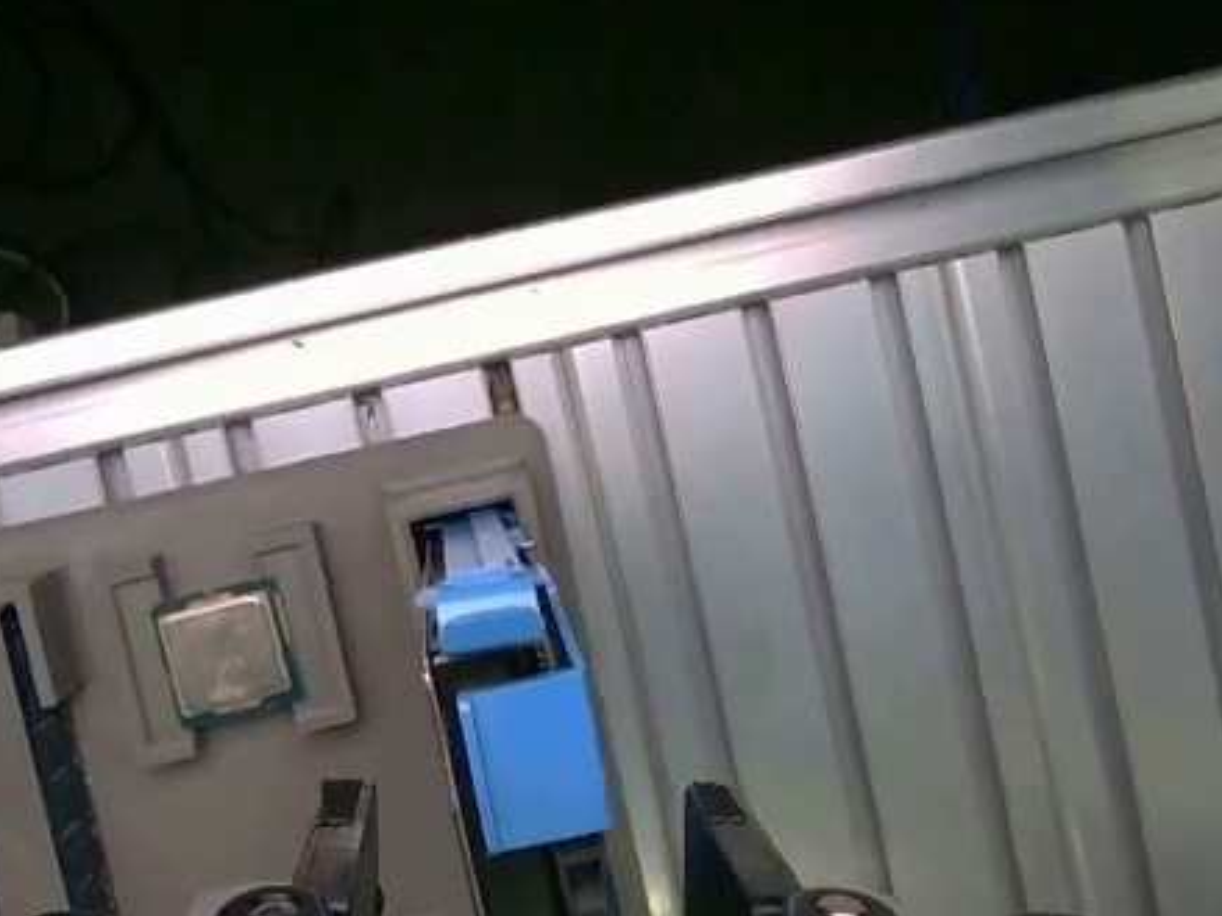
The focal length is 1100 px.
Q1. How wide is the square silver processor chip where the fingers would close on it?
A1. 3.3 cm

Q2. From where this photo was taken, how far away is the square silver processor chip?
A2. 31.2 cm

